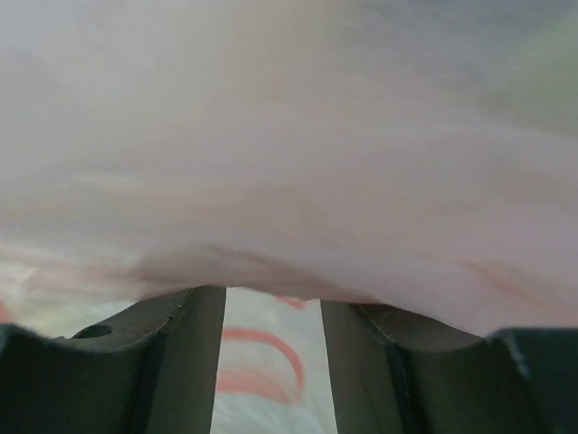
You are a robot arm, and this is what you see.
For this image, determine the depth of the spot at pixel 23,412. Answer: around 3.6 centimeters
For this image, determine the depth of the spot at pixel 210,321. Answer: around 11.2 centimeters
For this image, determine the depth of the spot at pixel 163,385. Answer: around 6.8 centimeters
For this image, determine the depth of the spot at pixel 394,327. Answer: around 7.7 centimeters
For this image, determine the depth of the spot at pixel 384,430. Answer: around 7.1 centimeters
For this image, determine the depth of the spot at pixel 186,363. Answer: around 8.4 centimeters
